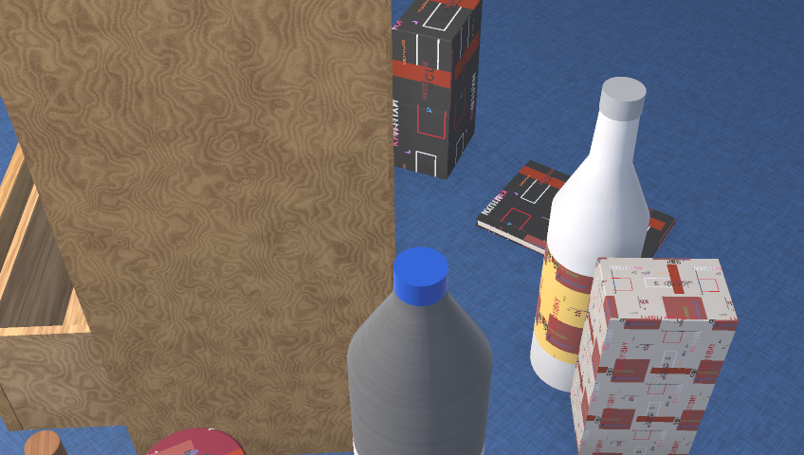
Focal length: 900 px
From where this photo was taken, how far away is the bottle at pixel (419, 368)?
A: 81.0 cm B: 130.0 cm C: 50.5 cm

C

What is the direct line distance between the spot at (1, 160) and the bottle at pixel (419, 368)?
A: 74.3 cm B: 10.6 cm C: 38.8 cm D: 20.3 cm

A

I'd like the distance from the camera to the box at pixel (649, 354).
A: 66.7 cm B: 112.2 cm

A

Estimate depth: the spot at (608, 430).
A: 73.6 cm B: 28.1 cm C: 119.0 cm D: 45.4 cm

A

